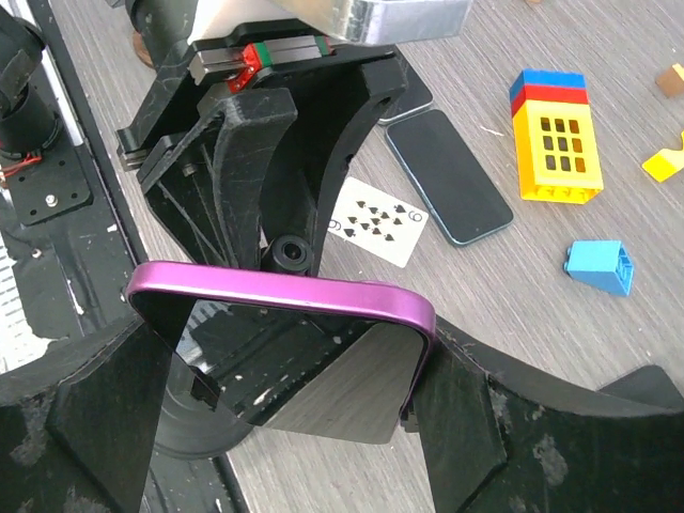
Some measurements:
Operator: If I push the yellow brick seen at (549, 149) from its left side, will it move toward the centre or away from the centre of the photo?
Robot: away from the centre
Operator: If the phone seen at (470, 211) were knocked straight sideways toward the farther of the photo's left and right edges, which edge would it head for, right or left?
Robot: left
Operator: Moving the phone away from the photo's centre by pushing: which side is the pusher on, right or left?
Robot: left
